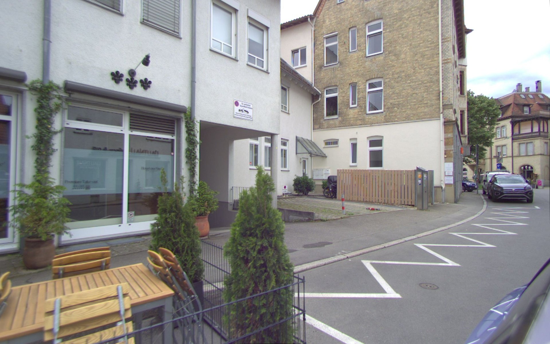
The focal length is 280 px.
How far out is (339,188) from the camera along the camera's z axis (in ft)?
47.4

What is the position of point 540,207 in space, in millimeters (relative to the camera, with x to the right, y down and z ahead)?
(12269, 1685, 12966)

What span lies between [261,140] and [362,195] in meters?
5.53

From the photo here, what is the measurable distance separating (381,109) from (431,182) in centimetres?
541

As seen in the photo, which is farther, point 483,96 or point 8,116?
point 483,96

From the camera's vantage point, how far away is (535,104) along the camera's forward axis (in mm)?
48119

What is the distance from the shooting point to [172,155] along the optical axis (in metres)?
7.38

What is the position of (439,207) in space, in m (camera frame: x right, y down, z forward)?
(7.19, 1.59, 12.15)

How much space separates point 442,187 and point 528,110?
48191mm

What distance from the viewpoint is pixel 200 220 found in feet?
42.1

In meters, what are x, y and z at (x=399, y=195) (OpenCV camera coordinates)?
(5.77, 1.18, 12.84)

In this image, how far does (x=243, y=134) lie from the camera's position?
35.7 ft

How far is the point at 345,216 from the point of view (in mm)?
9176

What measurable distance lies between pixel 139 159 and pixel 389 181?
10.7 metres

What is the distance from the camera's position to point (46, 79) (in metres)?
5.14

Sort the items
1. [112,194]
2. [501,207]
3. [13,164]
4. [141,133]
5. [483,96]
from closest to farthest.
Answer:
[13,164] < [141,133] < [112,194] < [501,207] < [483,96]

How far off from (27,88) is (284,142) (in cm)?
1278

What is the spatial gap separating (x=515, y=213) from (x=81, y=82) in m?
14.3

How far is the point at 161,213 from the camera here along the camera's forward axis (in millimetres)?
7113

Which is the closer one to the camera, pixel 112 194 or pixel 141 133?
pixel 141 133

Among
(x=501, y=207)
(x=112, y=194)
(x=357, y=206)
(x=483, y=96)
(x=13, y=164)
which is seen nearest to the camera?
(x=13, y=164)

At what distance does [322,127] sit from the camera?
1875 cm

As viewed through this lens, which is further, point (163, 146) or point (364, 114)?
point (364, 114)
